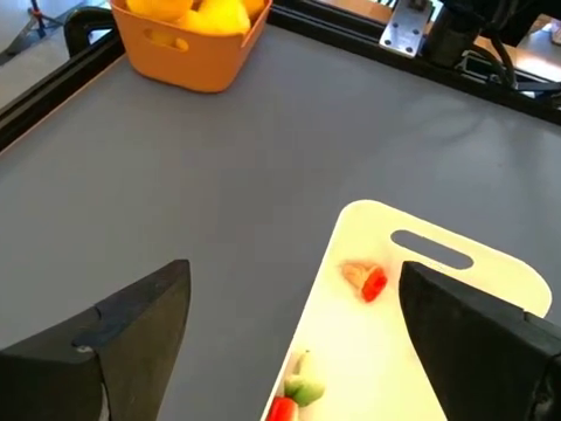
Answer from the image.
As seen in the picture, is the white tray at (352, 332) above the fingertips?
no

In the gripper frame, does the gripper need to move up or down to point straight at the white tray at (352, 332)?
down

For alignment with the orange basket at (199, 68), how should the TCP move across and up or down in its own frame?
2.9 inches left; 2.5 inches up

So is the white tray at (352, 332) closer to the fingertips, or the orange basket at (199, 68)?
the white tray

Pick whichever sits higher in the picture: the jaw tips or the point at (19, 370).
the jaw tips

